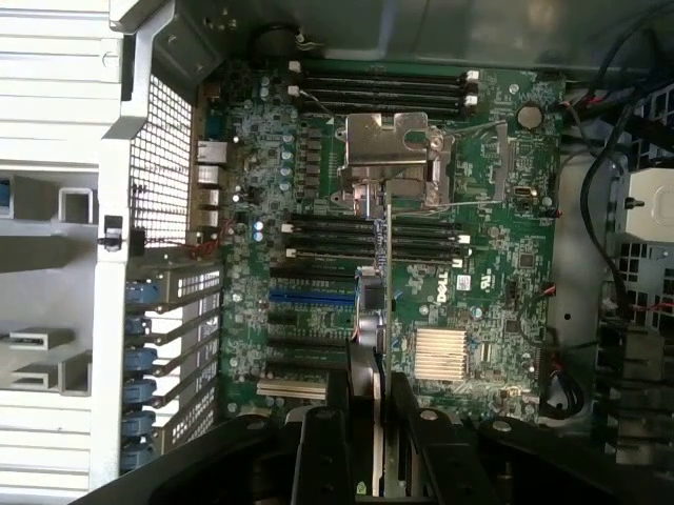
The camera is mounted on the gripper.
**Question:** camera distance: the silver heatsink @ (439, 352) less than the gpu @ (384, 304)?
**Answer:** no

**Question:** Estimate the camera's range to the spot at (123, 114). [inches] Round it. Leave out the unit.
**Answer:** 9

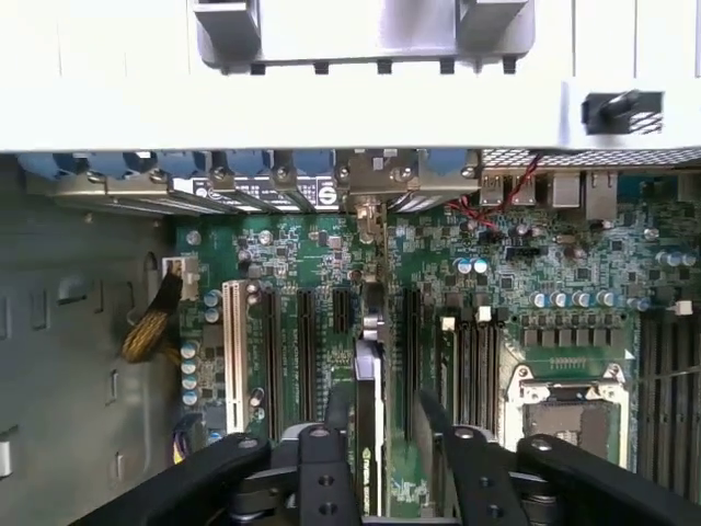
**Question:** camera distance: the spot at (263, 190) less than the spot at (473, 244)?
**Answer:** yes

**Question:** Estimate the camera's range to the spot at (206, 372). [inches] Round it. Leave out the unit.
**Answer:** 10

